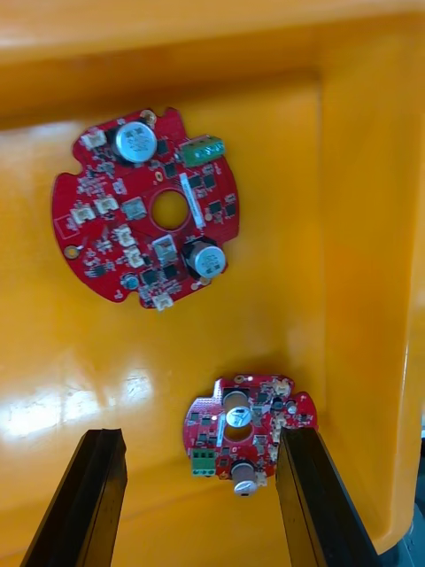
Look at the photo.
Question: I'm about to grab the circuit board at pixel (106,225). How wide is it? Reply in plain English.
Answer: A grasp on the circuit board at pixel (106,225) requires a jaw opening of about 9.0 centimeters.

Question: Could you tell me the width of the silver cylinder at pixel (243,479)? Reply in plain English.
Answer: The silver cylinder at pixel (243,479) has a width of 1.5 centimeters.

